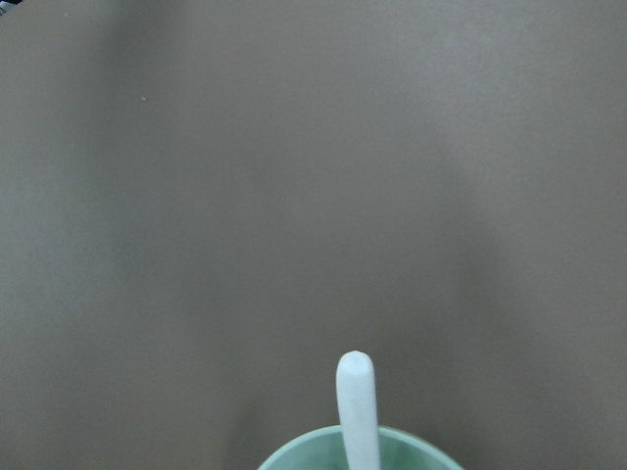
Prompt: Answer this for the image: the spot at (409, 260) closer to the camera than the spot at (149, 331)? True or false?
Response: True

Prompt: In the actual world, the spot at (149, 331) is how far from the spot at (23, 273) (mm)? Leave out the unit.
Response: 126

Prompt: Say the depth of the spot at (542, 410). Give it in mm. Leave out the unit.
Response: 234

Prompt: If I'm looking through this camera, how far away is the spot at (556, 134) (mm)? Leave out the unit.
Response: 254

